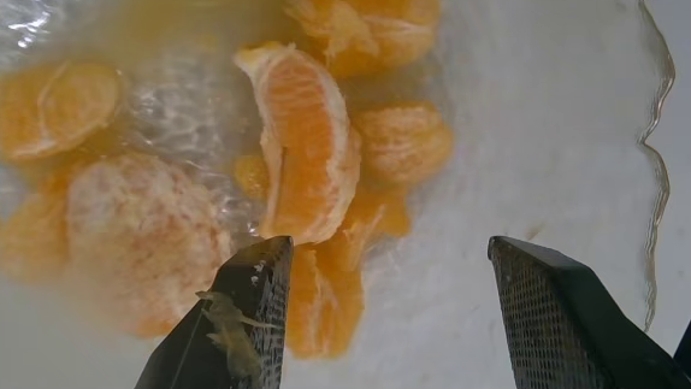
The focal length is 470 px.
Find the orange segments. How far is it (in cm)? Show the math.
Pixel: (309, 147)
Opposite edges: (289, 45), (319, 241)
Span in pixels = sqrt((319 - 289)**2 + (241 - 45)**2) = 198 px
Physical span ~ 5.3 cm
Depth = focal length * physical span / span in pixels = 470 * 5.3 / 198 = 12.6 cm
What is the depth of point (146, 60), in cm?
12.9
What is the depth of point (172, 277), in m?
0.124
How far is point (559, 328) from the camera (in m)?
0.072
